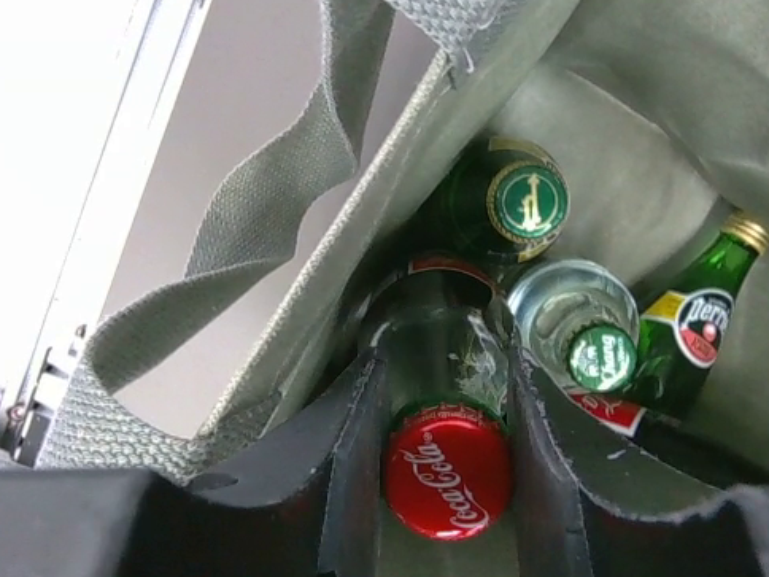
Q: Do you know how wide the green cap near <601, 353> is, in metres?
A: Approx. 0.026 metres.
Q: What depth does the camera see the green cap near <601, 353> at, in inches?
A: Approx. 9.4 inches.
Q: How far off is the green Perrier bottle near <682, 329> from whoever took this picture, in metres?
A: Approx. 0.347 metres.
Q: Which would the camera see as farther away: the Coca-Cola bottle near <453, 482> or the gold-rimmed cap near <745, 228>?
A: The gold-rimmed cap.
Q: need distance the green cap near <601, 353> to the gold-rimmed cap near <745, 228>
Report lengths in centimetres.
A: Approx. 17.3 centimetres.
